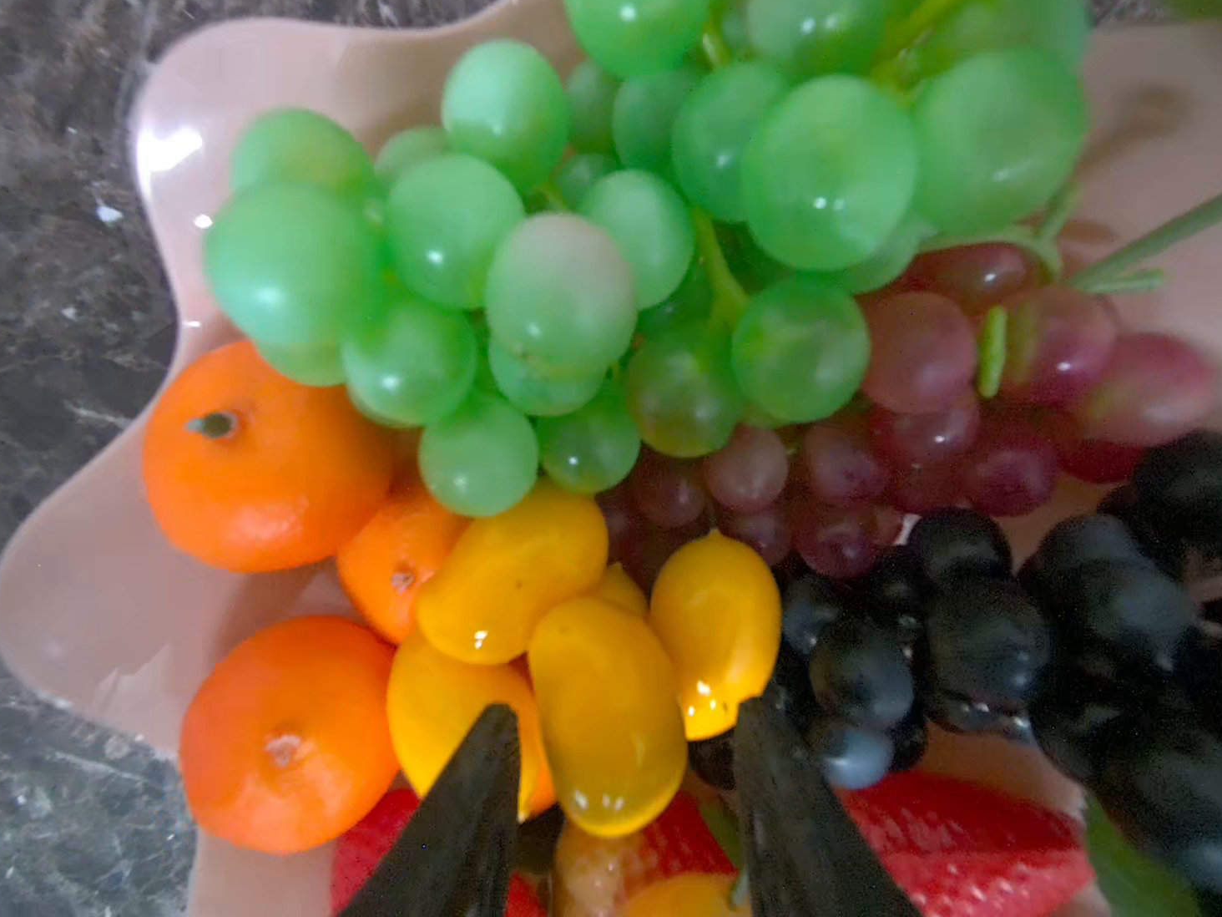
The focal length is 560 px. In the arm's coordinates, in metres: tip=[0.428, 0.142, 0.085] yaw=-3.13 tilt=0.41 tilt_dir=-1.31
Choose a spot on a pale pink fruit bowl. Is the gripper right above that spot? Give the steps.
Pale pink fruit bowl: pixel (88, 609)
Where the gripper would land: (622, 730)
Error right in the image ≈ -0.108 m
Error up in the image ≈ 0.012 m
Image right, in the arm's axes = (cos(yaw), sin(yaw)) = (cos(-3.13), sin(-3.13)) = (-1.000, -0.012)
Image up, in the arm's axes = (-sin(yaw), cos(yaw)) = (0.012, -1.000)
Move = error right · image right + error up · image up = -0.108 · (-1.000, -0.012) + 0.012 · (0.012, -1.000) = (0.108, -0.011) m
Target = tip + move = (0.428, 0.142) + (0.108, -0.011) = (0.536, 0.131) m
Distance to move = √(0.108² + (-0.011)²) = 0.109 m
Lined up (within 0.02 m)? 0.109 ≥ 0.02, so no
